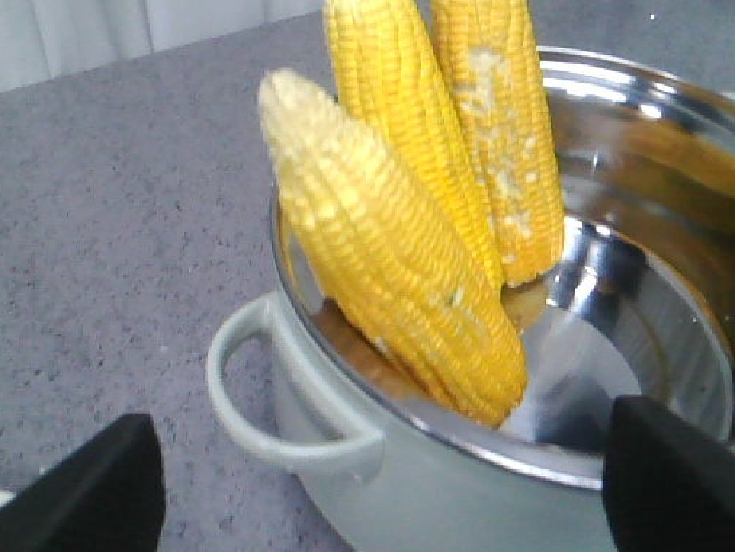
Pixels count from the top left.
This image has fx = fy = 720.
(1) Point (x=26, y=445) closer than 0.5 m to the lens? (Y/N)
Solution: Y
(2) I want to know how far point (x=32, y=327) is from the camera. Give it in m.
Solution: 0.410 m
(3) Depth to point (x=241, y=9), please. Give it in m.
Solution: 0.627 m
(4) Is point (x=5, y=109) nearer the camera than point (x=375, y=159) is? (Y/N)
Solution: N
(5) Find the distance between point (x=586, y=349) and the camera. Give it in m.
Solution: 0.382 m
